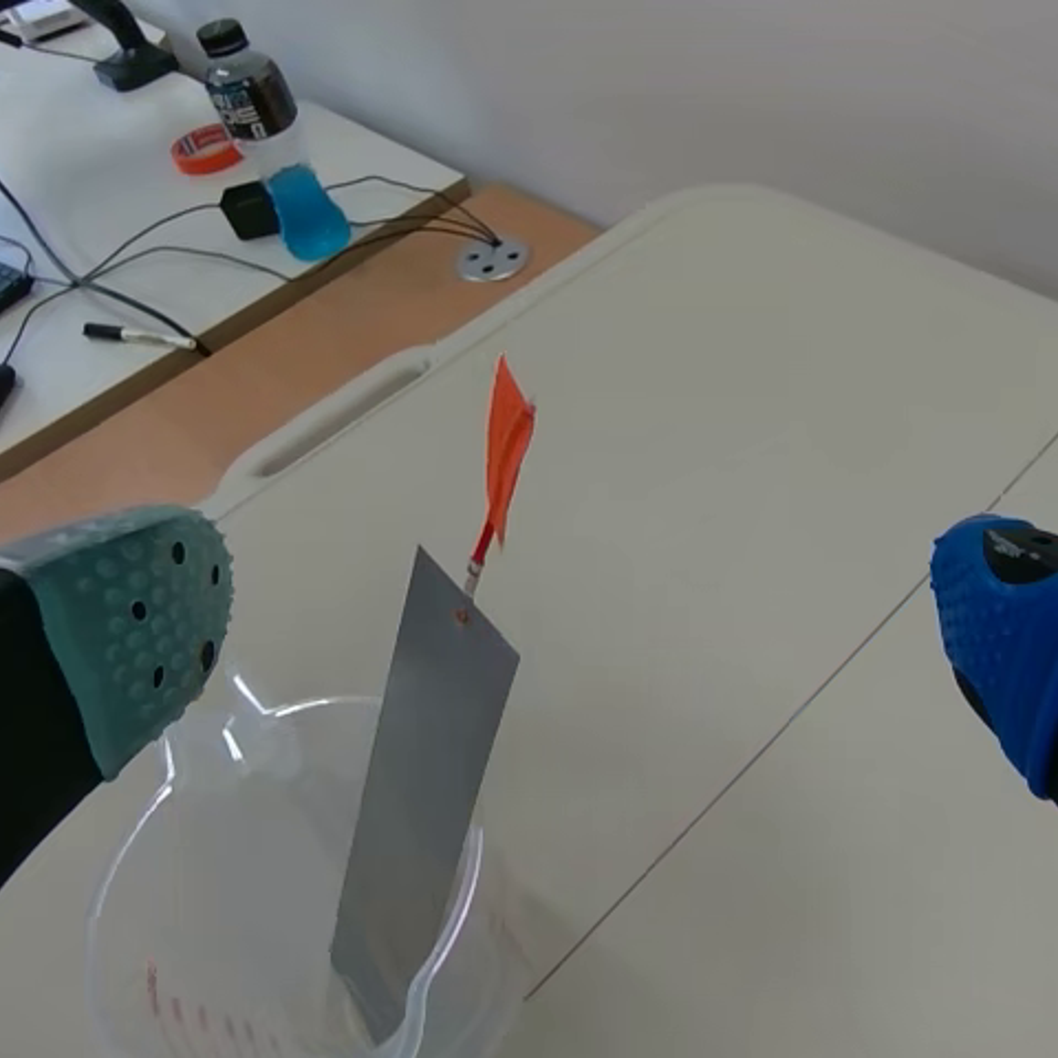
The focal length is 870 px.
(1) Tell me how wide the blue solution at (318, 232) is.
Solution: 6.0 centimeters
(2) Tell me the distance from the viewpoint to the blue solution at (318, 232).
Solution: 91.1 centimeters
